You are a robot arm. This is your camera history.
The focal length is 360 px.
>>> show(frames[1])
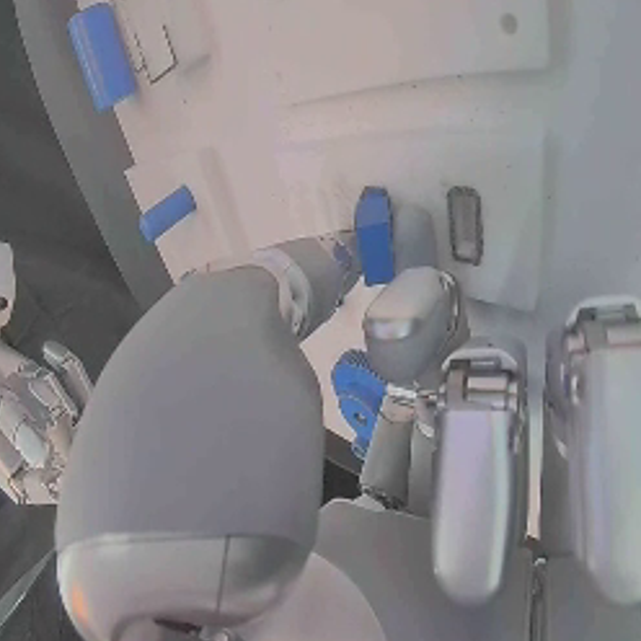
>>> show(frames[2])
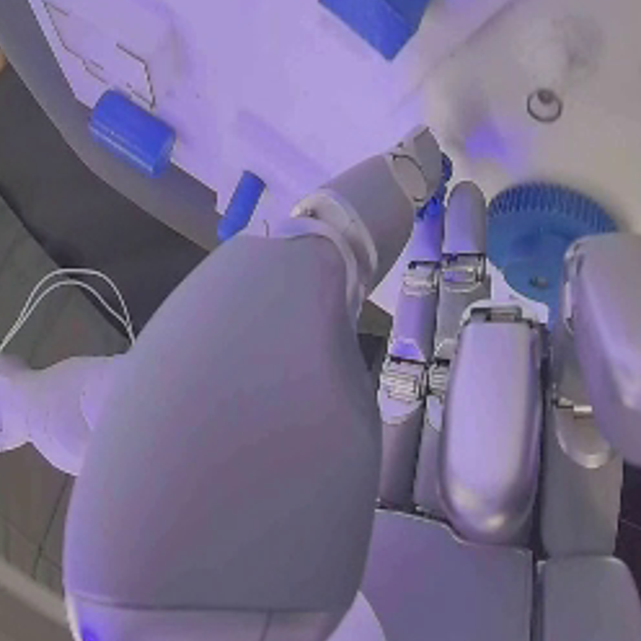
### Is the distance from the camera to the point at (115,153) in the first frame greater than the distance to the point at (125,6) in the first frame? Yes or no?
yes

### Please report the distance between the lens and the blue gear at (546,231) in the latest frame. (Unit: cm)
~11.0 cm

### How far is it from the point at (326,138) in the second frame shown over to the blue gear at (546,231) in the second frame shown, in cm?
~10.2 cm

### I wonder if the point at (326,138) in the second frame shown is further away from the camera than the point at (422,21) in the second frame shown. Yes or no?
yes

